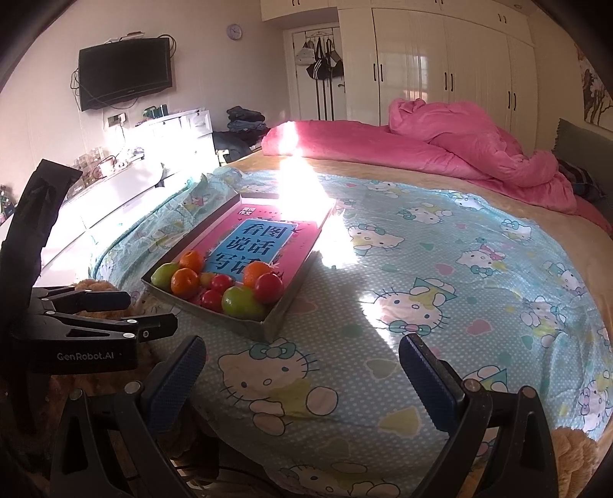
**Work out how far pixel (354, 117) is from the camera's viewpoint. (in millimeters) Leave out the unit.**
2309

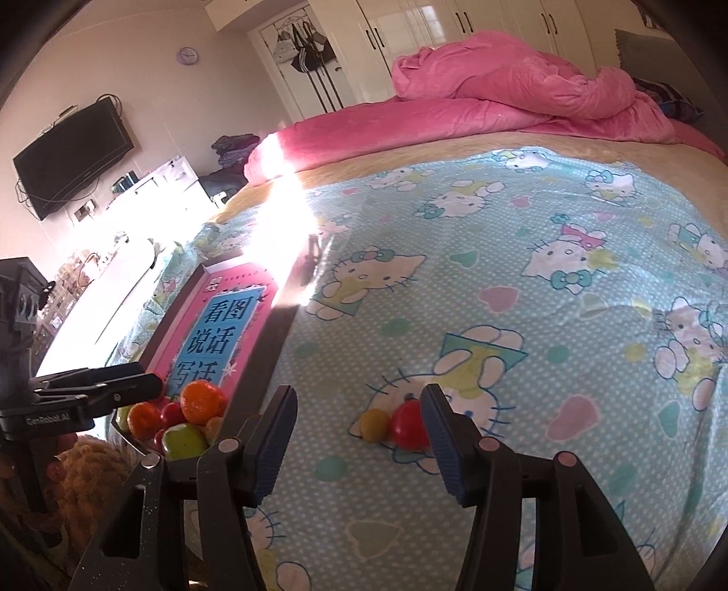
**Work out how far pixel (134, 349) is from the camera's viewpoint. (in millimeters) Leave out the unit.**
376

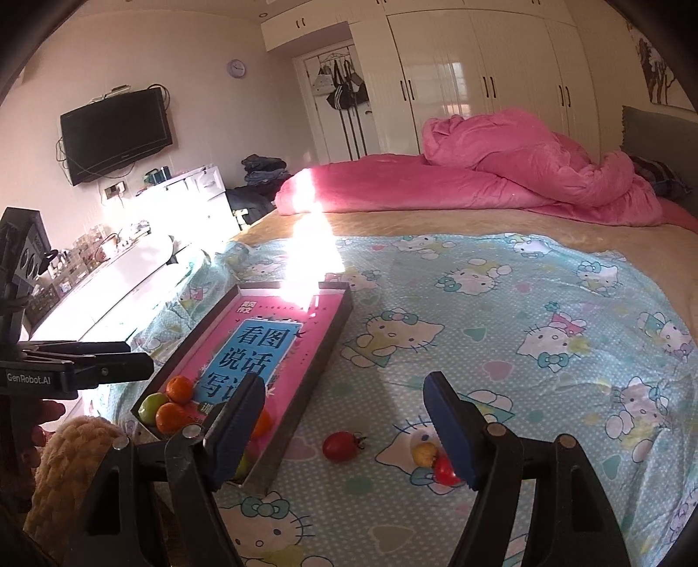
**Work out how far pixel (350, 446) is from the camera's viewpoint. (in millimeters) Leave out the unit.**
210

